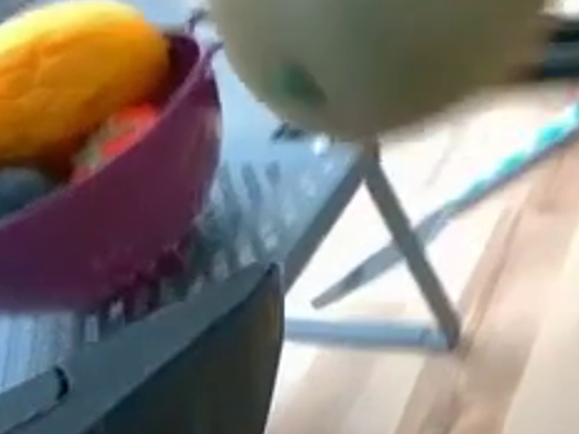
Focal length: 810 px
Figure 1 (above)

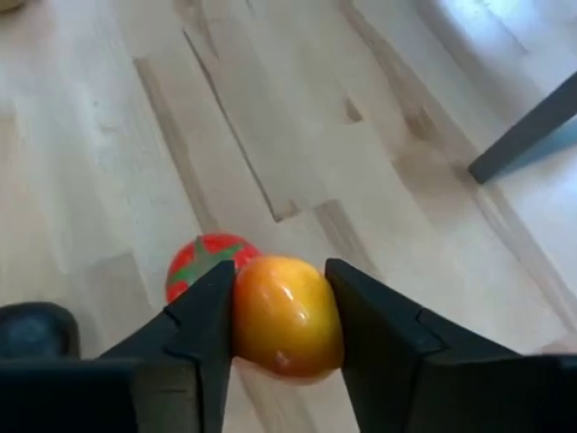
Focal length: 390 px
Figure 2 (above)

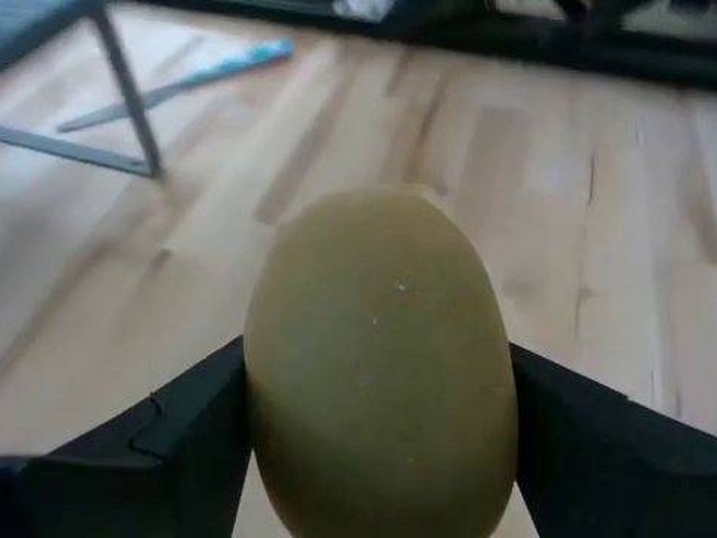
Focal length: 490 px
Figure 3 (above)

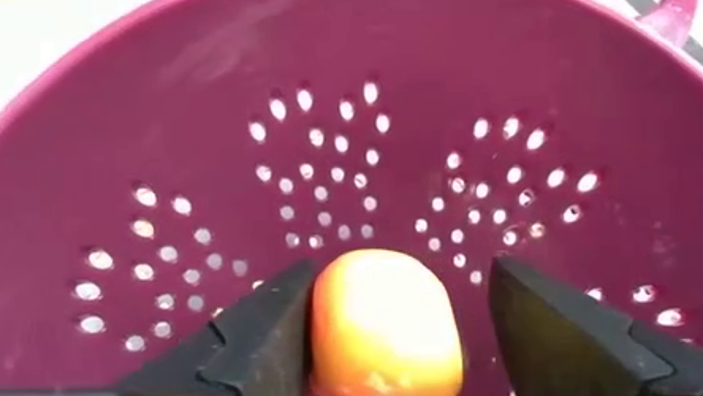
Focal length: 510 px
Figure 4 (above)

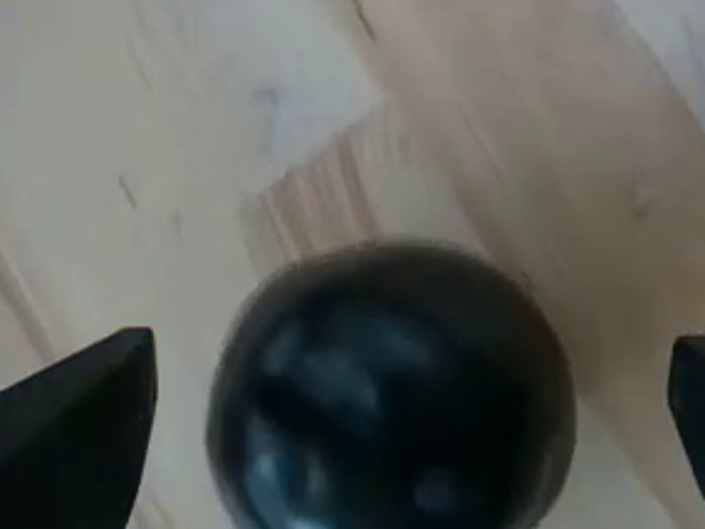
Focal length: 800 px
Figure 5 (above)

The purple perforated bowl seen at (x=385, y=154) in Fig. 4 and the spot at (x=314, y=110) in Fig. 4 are 0.021 meters apart.
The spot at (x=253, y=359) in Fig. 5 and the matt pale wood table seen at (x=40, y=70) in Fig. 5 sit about 0.097 meters from each other.
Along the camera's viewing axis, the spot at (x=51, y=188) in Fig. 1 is 0.348 meters out.
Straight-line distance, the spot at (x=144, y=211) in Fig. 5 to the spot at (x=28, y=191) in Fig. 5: 0.031 meters.
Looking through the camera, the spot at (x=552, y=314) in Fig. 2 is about 0.241 meters away.
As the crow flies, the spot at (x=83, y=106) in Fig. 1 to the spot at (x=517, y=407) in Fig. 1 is 0.240 meters.
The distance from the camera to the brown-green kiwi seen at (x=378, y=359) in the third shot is 0.076 meters.
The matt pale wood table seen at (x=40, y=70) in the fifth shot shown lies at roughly 0.179 meters from the camera.
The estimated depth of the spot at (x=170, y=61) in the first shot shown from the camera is 0.373 meters.
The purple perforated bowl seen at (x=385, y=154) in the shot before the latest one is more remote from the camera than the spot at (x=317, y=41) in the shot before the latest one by 0.021 meters.
